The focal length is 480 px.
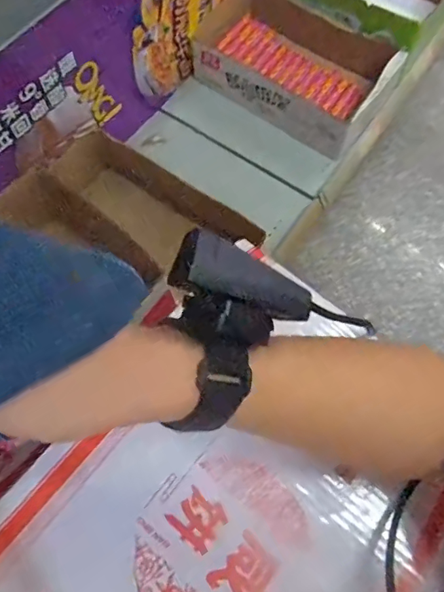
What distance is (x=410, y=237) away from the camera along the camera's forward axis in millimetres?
1018

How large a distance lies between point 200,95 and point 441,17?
0.519m

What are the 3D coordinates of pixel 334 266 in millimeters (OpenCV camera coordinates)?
(223, -59, 934)

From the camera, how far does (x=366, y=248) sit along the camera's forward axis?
101.2 cm

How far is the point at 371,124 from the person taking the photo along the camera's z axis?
0.917 meters

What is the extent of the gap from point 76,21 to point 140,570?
68.5cm

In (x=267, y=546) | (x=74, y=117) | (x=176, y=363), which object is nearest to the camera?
(x=176, y=363)

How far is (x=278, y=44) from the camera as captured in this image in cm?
93.5

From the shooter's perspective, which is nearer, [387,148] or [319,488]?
[319,488]

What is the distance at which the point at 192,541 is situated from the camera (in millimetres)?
352

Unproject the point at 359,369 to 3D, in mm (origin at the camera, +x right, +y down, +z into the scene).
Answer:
(89, 47, 309)

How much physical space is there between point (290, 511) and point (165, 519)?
0.092 metres

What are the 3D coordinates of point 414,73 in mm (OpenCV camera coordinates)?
(421, -489, 1011)

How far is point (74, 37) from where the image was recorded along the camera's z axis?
0.676 m

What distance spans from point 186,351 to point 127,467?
178 millimetres

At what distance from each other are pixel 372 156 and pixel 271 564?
905mm

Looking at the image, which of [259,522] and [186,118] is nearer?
[259,522]

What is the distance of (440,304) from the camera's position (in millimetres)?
954

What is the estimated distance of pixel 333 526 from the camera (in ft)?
1.163

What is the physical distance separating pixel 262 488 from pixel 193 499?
52 mm

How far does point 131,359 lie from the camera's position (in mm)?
219

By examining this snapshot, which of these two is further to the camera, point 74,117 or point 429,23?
point 429,23

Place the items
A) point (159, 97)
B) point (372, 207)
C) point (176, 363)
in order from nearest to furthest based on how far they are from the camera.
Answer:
point (176, 363)
point (159, 97)
point (372, 207)
